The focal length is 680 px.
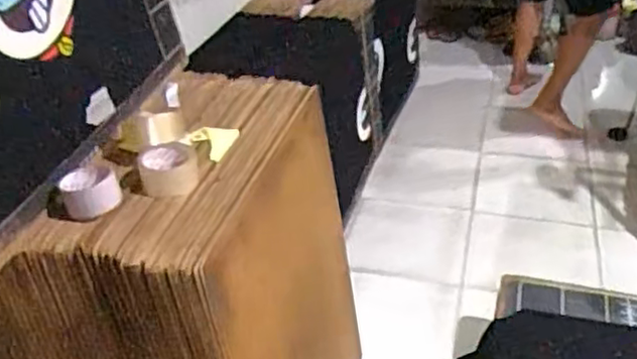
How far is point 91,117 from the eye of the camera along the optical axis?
1.18 m

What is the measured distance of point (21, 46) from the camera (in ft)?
3.35

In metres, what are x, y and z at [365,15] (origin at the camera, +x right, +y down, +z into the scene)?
(0.182, -0.635, 2.632)

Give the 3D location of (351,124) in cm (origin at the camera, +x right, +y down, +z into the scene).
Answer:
(11.7, -19.7, 242.9)

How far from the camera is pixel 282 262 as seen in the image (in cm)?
112.1

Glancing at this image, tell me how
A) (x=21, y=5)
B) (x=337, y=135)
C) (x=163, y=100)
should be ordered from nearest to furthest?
1. (x=21, y=5)
2. (x=163, y=100)
3. (x=337, y=135)

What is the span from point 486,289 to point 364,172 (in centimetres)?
61.8

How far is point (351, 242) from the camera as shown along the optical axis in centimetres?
220.4

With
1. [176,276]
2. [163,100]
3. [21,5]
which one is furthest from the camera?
[163,100]

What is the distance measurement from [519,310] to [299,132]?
75.2cm

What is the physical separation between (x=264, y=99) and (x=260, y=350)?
523 millimetres

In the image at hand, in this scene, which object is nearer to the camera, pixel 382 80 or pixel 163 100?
pixel 163 100

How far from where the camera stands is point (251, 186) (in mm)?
1120

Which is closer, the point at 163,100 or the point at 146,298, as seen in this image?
the point at 146,298

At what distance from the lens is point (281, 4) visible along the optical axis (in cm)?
256.2

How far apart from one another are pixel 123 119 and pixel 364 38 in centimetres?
154.9

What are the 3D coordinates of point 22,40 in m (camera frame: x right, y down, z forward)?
(-0.446, -0.209, 1.024)

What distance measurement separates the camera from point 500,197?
2436mm

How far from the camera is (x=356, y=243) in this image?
7.150ft

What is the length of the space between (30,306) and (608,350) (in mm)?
1244

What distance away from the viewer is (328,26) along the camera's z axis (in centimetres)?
239.7

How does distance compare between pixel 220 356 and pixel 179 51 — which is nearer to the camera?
pixel 220 356

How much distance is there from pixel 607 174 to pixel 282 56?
50.46 inches
